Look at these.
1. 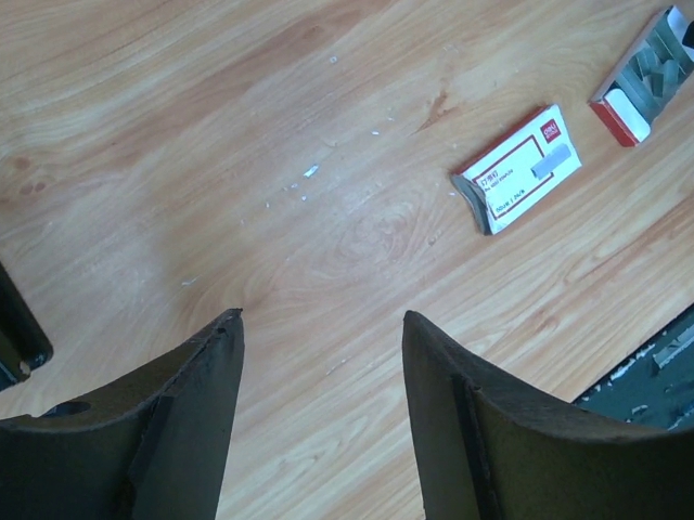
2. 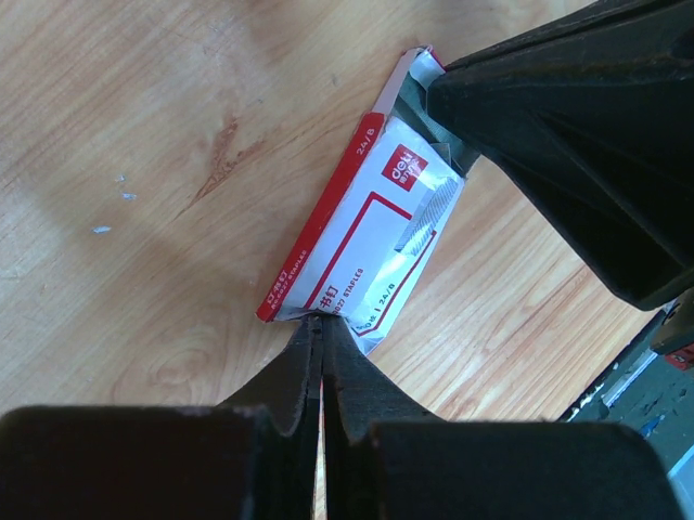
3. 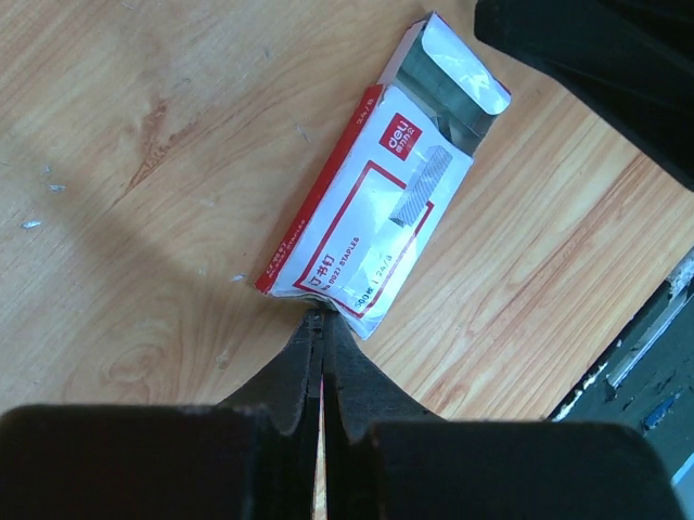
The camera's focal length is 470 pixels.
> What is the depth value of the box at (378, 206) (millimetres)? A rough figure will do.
137
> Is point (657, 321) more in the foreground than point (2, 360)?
No.
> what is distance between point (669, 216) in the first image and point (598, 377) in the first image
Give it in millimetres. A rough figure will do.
113
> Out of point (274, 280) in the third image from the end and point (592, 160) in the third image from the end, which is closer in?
point (274, 280) in the third image from the end
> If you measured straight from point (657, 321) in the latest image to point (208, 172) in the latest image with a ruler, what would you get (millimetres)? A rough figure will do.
225
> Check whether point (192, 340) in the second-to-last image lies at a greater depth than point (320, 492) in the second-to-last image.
Yes.
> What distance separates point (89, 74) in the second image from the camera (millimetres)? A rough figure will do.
105
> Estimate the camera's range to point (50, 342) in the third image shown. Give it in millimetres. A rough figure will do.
120
